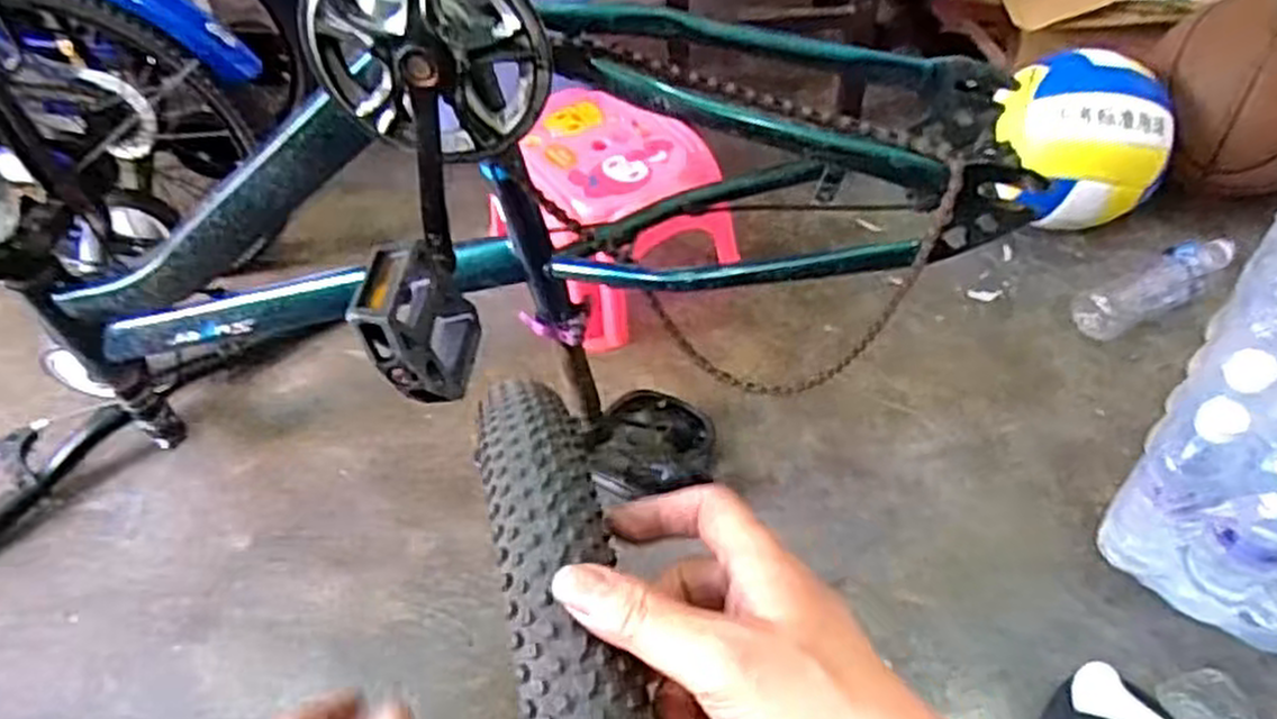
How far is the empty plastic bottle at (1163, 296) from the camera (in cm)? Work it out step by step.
Opposite edges: (1078, 330), (1236, 245)
Physical size ~ 20.4 cm
Apparent size = sqrt((1236 - 1078)**2 + (330 - 245)**2) = 179 px
Focal length ~ 890 px
Distance = focal length * physical size / apparent size = 890 * 20.4 / 179 = 101.4 cm
